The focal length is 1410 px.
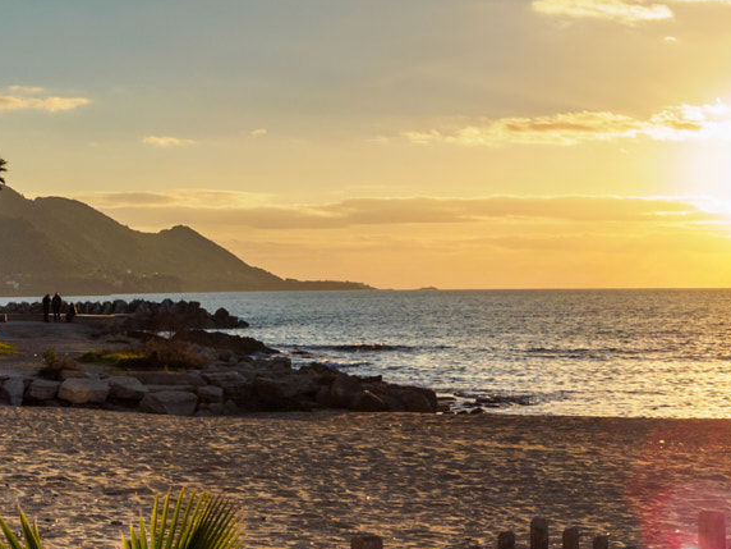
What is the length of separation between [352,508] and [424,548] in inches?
104

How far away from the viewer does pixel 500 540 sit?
5.97 metres

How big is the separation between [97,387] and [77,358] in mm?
16208

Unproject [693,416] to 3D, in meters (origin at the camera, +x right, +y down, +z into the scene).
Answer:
(10.10, 4.37, 42.39)

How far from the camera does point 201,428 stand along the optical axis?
86.5 feet

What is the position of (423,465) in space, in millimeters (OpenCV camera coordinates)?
(936, 2992, 21825)

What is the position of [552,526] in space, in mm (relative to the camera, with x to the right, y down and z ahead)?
(2284, 3058, 16765)

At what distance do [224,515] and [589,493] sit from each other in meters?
15.4

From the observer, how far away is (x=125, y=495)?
16.4 m

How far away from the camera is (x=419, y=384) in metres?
61.0

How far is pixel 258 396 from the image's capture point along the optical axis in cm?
3587

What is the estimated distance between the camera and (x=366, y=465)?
2139cm

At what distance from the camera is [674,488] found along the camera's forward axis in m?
20.3

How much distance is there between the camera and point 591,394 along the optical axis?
53331 mm

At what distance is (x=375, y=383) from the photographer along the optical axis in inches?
1734
